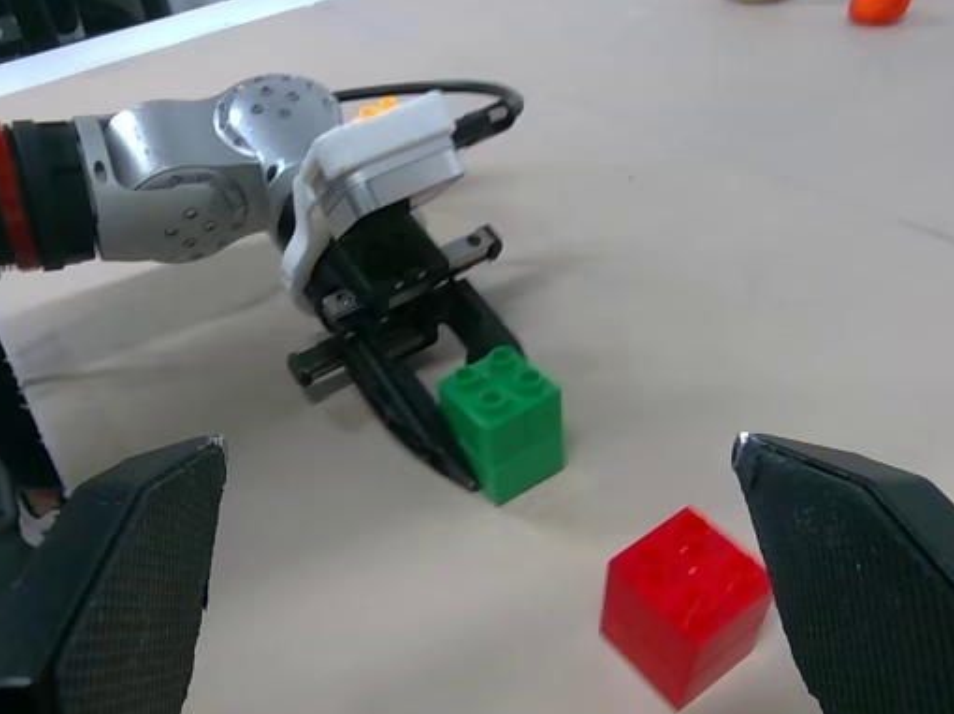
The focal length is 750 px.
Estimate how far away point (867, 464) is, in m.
0.08
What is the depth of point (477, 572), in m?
0.23
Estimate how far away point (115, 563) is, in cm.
6.6
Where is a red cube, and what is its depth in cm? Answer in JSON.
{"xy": [683, 600], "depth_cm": 17.7}
